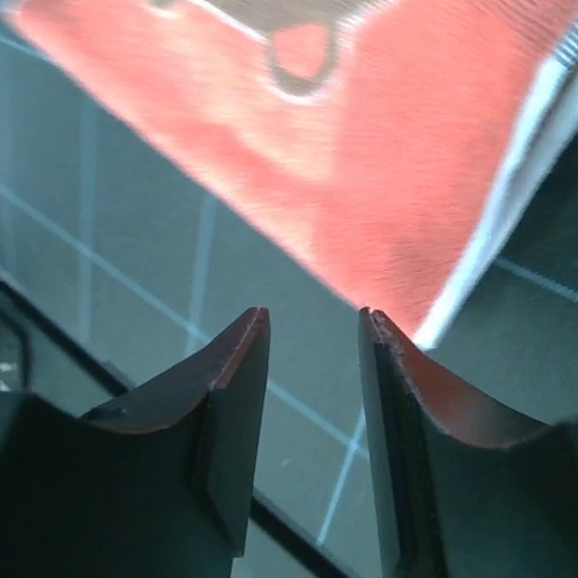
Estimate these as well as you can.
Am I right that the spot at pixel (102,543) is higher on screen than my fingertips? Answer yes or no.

No

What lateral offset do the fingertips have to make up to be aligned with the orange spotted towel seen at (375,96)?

Right 1.9 cm

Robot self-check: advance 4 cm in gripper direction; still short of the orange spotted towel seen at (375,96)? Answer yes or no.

Yes

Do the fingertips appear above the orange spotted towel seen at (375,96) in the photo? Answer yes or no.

No

